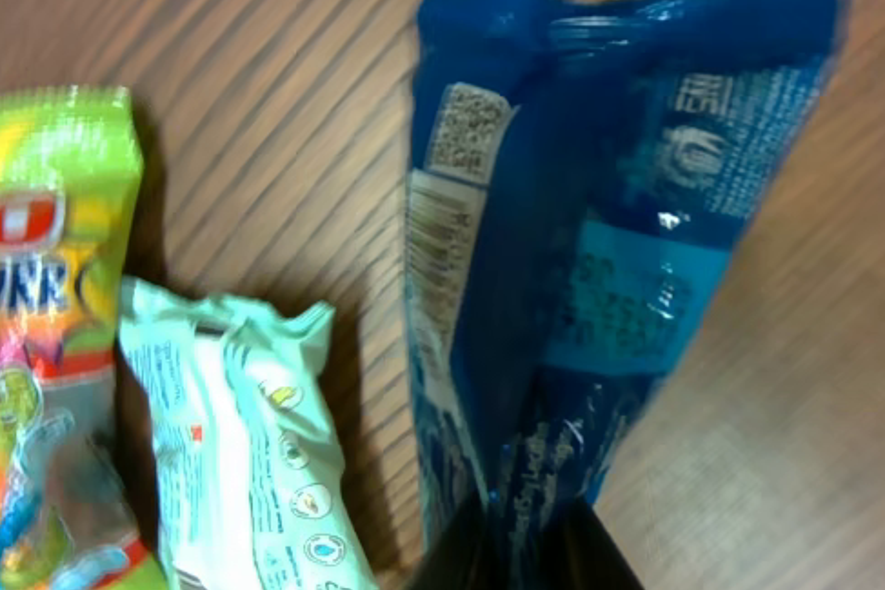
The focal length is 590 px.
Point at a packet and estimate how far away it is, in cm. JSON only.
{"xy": [260, 552], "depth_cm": 18.3}
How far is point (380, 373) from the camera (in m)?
0.208
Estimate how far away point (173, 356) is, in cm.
17.8
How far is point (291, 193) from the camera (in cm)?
19.6
